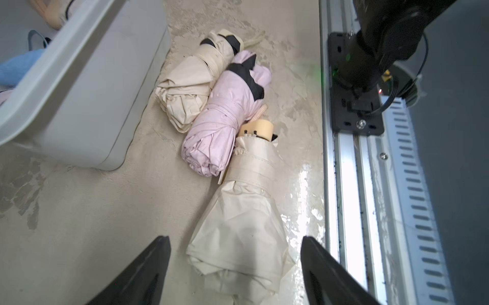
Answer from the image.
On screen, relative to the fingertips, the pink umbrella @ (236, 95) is higher.
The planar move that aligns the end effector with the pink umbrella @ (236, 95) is 0 mm right and 45 mm up.
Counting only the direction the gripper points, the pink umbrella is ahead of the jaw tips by 161 mm.
